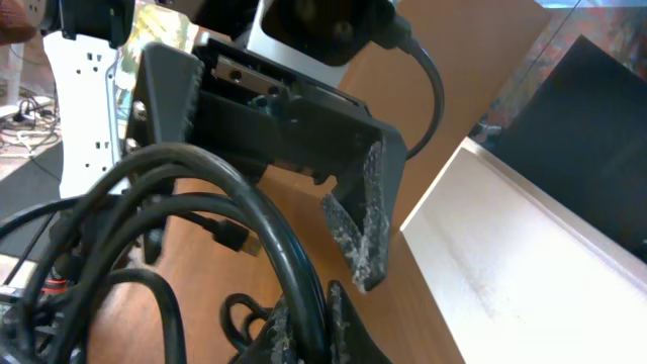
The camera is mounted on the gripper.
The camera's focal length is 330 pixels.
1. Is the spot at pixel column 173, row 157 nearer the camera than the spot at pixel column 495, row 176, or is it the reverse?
The spot at pixel column 173, row 157
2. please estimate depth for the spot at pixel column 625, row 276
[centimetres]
53.6 centimeters
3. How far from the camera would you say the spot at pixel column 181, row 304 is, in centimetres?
53.6 centimeters
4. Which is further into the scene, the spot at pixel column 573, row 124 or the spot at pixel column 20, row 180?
The spot at pixel column 573, row 124
